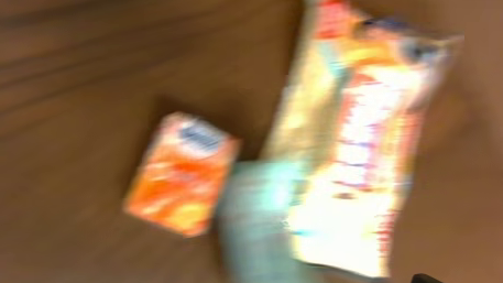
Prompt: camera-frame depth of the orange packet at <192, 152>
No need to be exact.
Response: 0.25 m

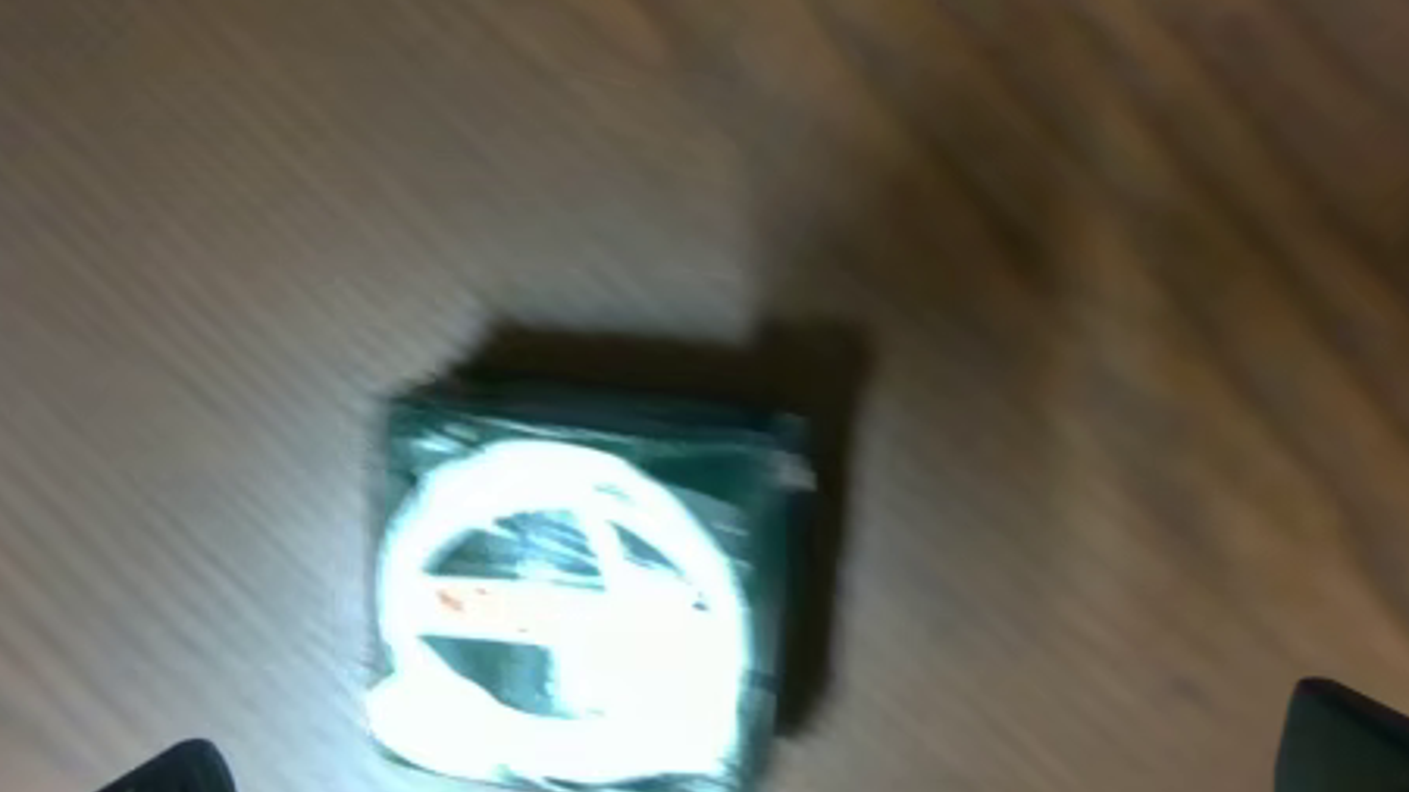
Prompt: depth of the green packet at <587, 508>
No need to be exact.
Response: 0.15 m

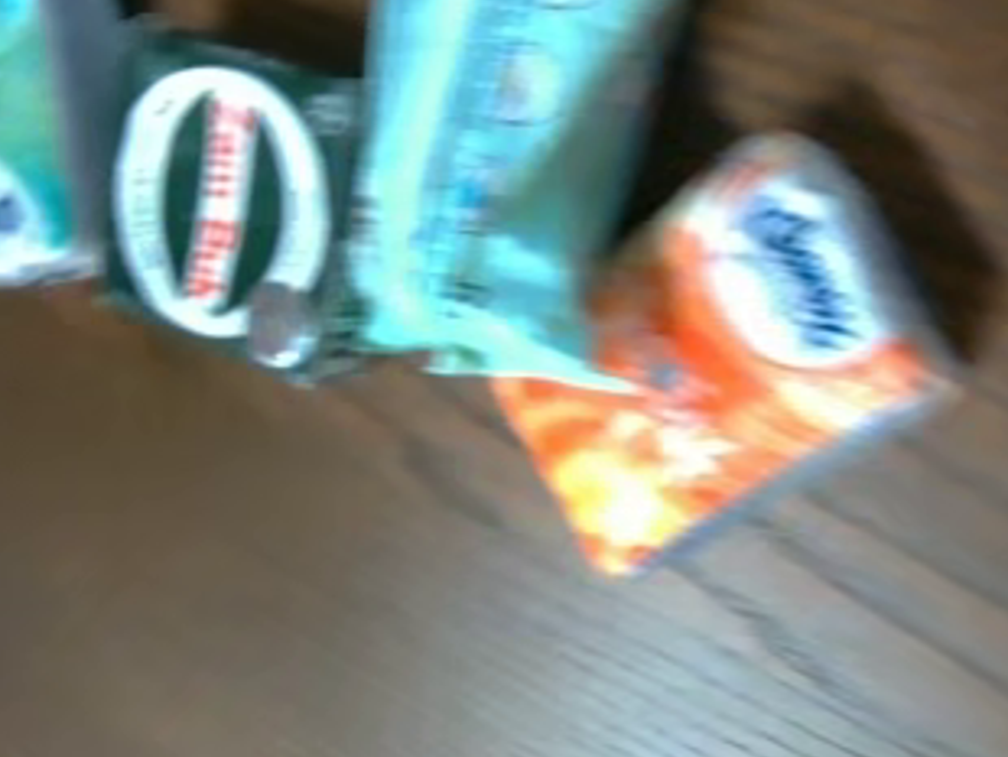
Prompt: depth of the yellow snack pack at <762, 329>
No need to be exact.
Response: 0.17 m

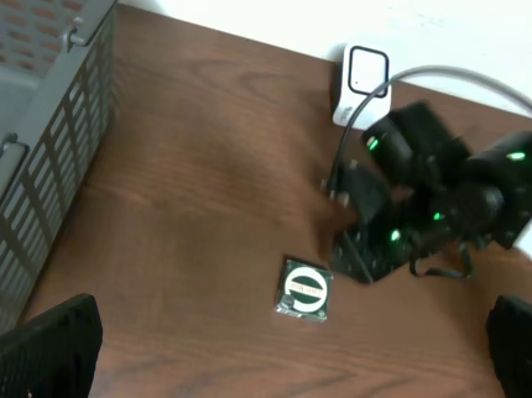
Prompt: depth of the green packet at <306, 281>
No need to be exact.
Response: 0.52 m

